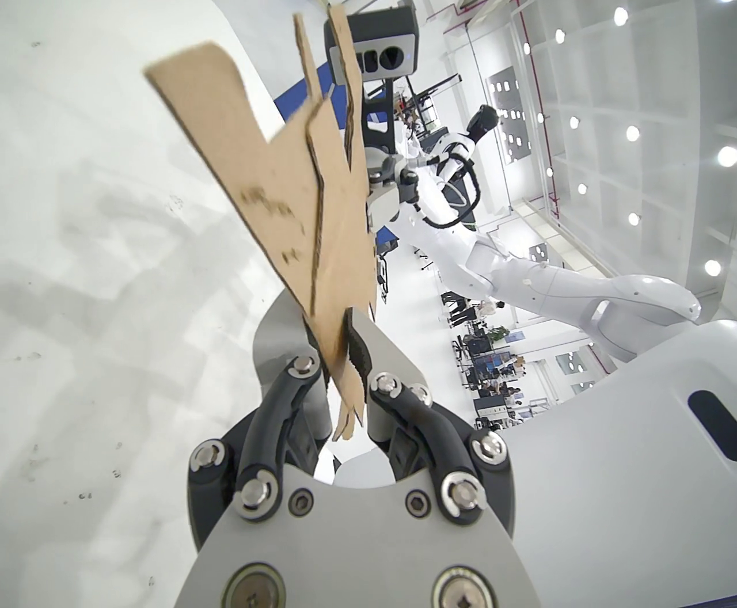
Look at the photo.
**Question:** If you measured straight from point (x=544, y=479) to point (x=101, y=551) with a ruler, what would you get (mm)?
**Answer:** 383

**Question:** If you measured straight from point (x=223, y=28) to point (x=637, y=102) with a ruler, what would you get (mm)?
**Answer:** 6662

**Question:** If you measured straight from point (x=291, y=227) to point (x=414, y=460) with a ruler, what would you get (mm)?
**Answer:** 76

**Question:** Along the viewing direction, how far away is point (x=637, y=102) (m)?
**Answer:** 3.99

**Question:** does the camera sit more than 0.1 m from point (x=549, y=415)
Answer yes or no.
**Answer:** yes

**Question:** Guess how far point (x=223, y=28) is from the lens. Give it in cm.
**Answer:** 45

